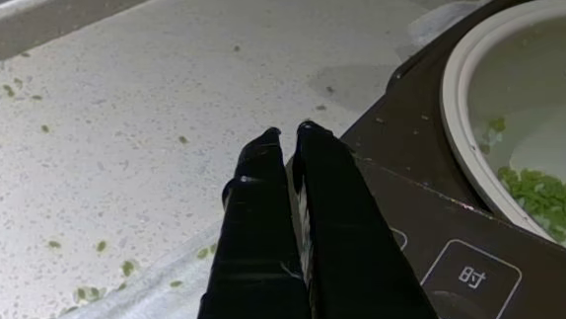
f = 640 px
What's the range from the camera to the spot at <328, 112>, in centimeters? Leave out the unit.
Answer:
52.4
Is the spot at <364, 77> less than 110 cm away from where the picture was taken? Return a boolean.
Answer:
true
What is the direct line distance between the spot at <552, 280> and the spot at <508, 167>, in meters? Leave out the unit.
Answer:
0.213
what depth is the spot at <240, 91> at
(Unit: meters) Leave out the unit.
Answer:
0.538
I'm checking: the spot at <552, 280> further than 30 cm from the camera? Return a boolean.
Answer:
false
